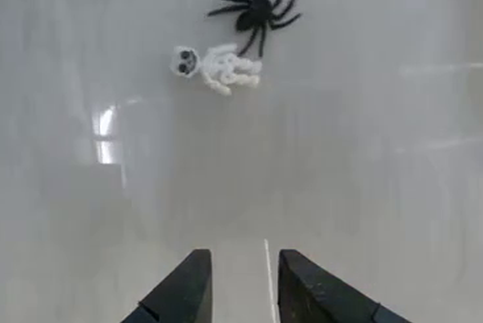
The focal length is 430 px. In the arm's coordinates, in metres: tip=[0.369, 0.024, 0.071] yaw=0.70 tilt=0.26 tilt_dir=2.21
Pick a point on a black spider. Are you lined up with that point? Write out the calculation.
Black spider: at (254, 9)
Going straight down, the gripper lands at: (235, 230)
Error right in the image ≈ 0.007 m
Error up in the image ≈ 0.087 m
Image right, in the arm's axes = (cos(yaw), sin(yaw)) = (cos(0.70), sin(0.70)) = (0.765, 0.644)
Image up, in the arm's axes = (-sin(yaw), cos(yaw)) = (-0.644, 0.765)
Move = error right × image right + error up × image up = 0.007 × (0.765, 0.644) + 0.087 × (-0.644, 0.765) = (-0.051, 0.071) m
New position = tip + move = (0.369, 0.024) + (-0.051, 0.071) = (0.318, 0.095) m
Distance to move = √((-0.051)² + 0.071²) = 0.087 m
Lined up (within 0.02 m)? 0.087 ≥ 0.02, so no
